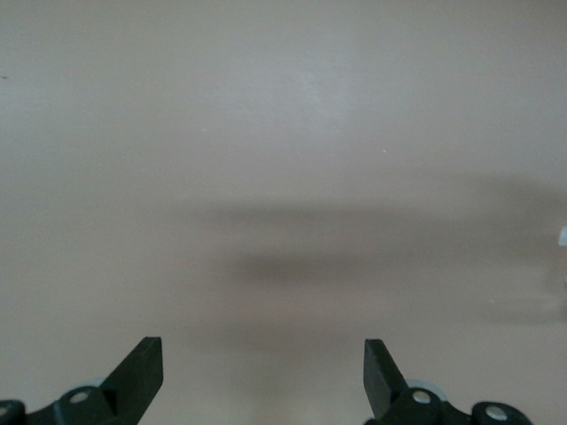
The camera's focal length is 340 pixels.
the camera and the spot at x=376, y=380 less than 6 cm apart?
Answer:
No
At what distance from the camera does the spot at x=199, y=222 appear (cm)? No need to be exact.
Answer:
55 cm
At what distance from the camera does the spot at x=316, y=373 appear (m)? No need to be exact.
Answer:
0.60 m
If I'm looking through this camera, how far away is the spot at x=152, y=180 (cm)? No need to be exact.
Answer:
54 cm
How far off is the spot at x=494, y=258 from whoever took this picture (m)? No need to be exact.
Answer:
0.54 m
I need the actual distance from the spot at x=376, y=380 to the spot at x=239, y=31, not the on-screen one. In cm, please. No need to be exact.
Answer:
49 cm
